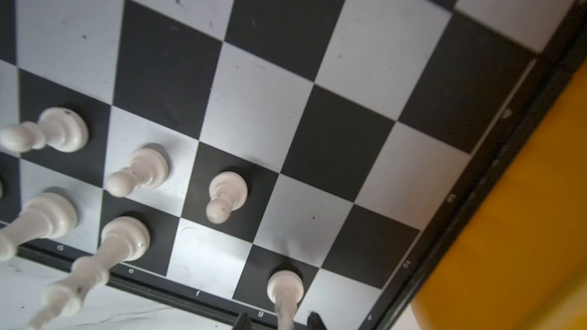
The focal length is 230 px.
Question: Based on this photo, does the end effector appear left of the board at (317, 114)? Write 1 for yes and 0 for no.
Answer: 1

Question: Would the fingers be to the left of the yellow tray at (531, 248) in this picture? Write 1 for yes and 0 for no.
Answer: 1

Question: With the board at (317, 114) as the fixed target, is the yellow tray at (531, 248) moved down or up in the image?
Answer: Up

